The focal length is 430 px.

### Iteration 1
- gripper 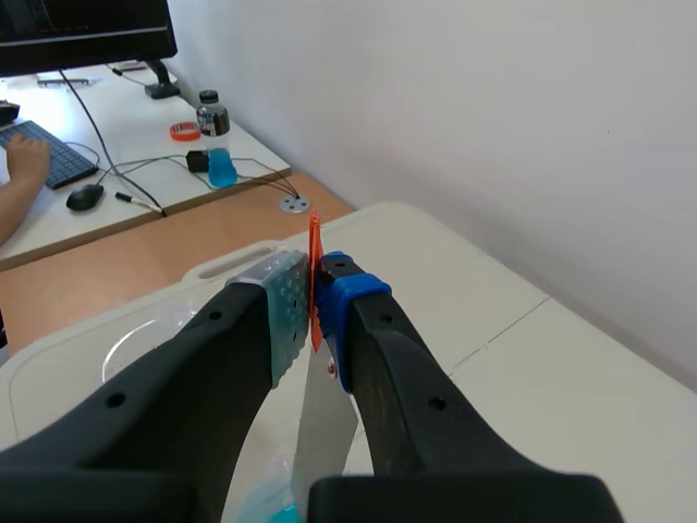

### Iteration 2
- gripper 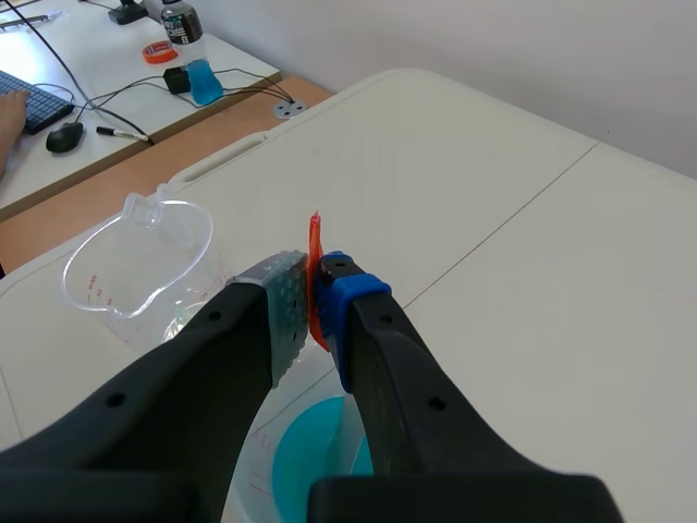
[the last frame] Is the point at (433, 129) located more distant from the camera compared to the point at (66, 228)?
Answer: no
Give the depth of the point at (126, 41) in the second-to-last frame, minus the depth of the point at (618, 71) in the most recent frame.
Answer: 703 millimetres
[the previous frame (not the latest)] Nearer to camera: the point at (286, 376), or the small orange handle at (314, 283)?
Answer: the small orange handle at (314, 283)
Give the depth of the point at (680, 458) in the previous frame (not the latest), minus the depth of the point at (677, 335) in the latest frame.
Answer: 81 millimetres
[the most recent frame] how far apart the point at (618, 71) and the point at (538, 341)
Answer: 388 millimetres
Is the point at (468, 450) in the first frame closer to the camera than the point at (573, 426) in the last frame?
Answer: yes
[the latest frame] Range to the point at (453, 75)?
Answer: 678 millimetres
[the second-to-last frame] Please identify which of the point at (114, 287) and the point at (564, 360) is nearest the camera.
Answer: the point at (564, 360)
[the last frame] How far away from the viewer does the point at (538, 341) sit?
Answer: 292 millimetres
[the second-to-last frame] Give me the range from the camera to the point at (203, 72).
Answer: 1414 millimetres
